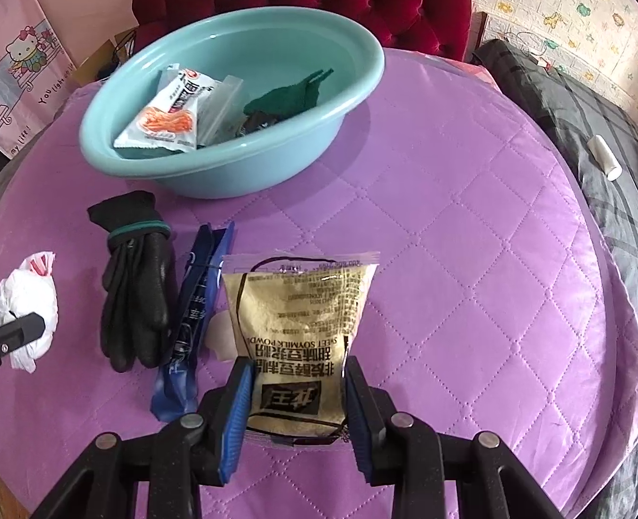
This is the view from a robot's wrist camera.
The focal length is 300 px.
Prompt: How far away from the viewer does the snack packet at (168,114) sit? A rough figure will do.
Response: Around 8 inches

Prompt: which is deeper the gold soymilk powder packet at (302,316) or the surface at (458,172)
Response: The surface at (458,172)

Prompt: The green cloth at (288,95) — depth? A rough figure will do.
Response: Around 10 inches

Prompt: closest to cam between the surface at (218,370) and the surface at (141,469)?
Response: The surface at (141,469)

Prompt: distance camera the surface at (272,377)
A rough figure will do.
Response: Around 4 inches

Prompt: what depth is the surface at (142,333) at
A rough figure will do.
Response: Around 7 inches

Prompt: Who's farther from the camera here, the surface at (411,72) or the surface at (105,352)?
Response: The surface at (411,72)

